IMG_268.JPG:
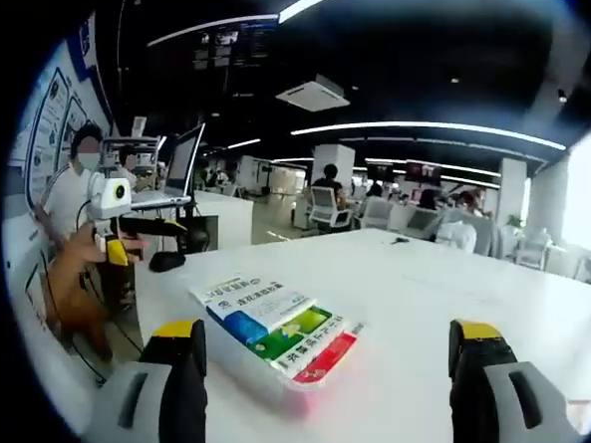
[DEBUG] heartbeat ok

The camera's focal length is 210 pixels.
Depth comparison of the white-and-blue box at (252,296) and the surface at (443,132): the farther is the surface at (443,132).
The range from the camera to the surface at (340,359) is 176 millimeters.
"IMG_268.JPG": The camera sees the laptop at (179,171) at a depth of 668 millimeters.
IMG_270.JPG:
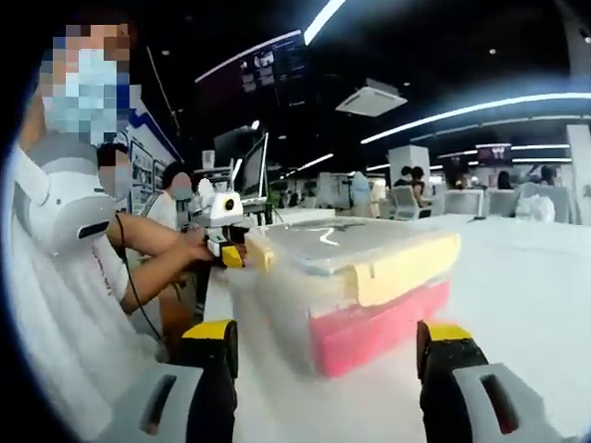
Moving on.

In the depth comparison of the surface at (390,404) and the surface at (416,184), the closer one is the surface at (390,404).
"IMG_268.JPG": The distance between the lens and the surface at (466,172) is 4249 millimeters.
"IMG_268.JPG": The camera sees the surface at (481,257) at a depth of 727 millimeters.
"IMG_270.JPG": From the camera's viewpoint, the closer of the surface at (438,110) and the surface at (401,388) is the surface at (401,388).
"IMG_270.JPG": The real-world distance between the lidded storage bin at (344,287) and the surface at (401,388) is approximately 85 millimeters.
